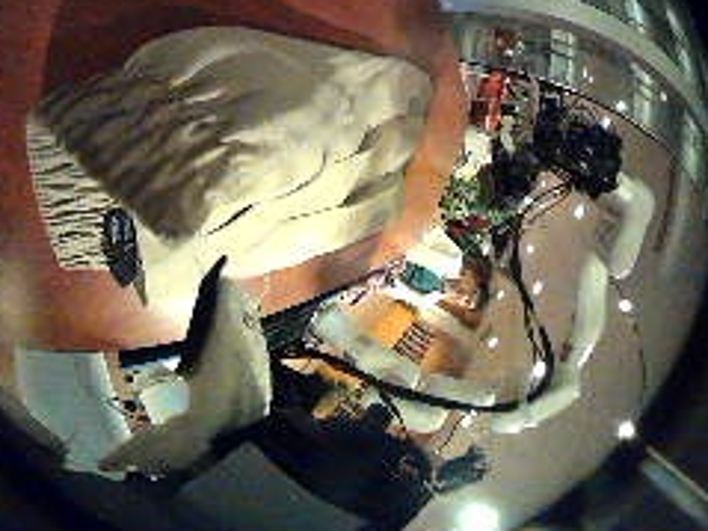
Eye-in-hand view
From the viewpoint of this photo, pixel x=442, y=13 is 9.2 inches away.
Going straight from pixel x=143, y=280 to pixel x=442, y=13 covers 22.9 inches.
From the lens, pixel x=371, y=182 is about 12.1 inches away.
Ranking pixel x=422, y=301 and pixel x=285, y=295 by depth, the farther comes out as pixel x=422, y=301.
